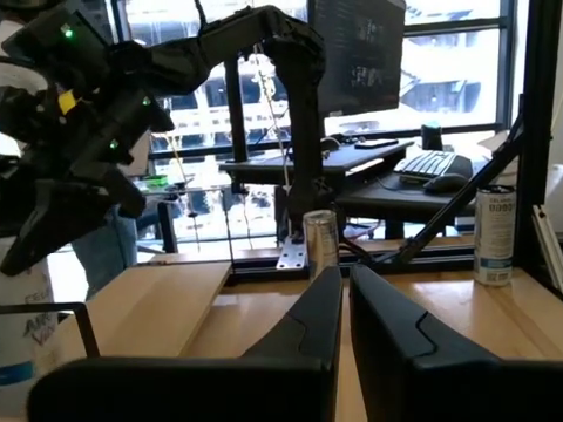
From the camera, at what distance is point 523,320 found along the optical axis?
485mm

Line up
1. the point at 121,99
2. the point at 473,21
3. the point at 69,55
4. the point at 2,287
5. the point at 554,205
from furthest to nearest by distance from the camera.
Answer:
the point at 473,21 > the point at 554,205 > the point at 121,99 > the point at 69,55 > the point at 2,287

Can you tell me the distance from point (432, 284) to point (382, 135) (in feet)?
9.468

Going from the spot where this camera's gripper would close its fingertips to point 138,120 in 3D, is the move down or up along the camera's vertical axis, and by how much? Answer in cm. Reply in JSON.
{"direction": "up", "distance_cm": 11.0}

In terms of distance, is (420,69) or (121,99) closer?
(121,99)

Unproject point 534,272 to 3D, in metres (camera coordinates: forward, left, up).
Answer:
(0.608, -0.425, -0.104)

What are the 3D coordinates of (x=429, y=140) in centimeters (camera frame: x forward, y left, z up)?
(230.4, -92.1, 44.0)

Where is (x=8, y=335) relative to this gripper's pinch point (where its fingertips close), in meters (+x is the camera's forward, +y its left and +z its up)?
(0.196, 0.228, -0.077)

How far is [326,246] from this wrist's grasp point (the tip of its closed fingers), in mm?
552

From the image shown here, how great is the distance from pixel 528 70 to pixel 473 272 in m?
0.333

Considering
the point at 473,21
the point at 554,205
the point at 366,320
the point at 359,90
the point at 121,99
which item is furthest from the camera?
the point at 473,21

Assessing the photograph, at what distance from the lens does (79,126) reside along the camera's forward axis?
0.349 m

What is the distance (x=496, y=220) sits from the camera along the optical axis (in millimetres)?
558

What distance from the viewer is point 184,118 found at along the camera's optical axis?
10.312 feet

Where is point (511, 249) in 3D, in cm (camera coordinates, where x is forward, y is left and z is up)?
(57.4, -36.4, -6.0)

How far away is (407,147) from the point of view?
4.585 ft

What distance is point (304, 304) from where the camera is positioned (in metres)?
0.078

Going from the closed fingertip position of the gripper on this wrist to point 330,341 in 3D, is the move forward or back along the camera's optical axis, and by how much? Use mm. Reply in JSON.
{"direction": "back", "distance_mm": 46}

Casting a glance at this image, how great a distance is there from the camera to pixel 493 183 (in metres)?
0.606

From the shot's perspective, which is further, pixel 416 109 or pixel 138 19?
pixel 416 109

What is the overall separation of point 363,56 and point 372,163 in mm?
325

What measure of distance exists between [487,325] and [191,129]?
116.86 inches

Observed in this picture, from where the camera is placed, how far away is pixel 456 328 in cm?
48.7

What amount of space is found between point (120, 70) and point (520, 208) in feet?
2.036

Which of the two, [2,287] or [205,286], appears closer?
[2,287]

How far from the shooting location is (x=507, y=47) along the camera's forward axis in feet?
9.979

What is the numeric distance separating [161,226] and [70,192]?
6.757ft
